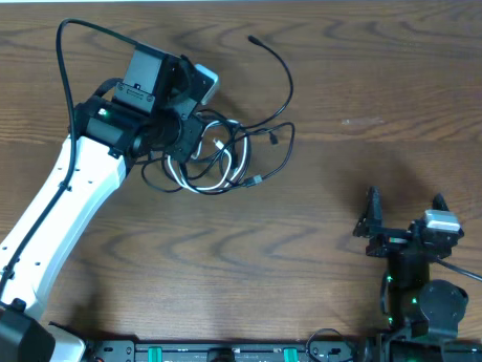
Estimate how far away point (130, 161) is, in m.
0.526
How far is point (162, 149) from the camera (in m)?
0.681
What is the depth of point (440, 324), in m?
0.570
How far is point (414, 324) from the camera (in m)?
0.612
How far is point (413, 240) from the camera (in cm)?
67.6
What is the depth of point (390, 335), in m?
0.644
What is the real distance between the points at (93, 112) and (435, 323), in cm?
47.0
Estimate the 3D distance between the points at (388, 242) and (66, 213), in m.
0.463
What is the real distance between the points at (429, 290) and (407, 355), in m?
0.103
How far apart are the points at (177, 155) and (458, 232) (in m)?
0.415
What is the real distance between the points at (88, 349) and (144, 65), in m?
0.426
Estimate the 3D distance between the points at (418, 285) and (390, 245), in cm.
8.5
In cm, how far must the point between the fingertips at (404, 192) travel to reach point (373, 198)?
6.2
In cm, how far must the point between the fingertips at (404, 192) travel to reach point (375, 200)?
6.2
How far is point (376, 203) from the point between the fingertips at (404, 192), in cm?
6.3
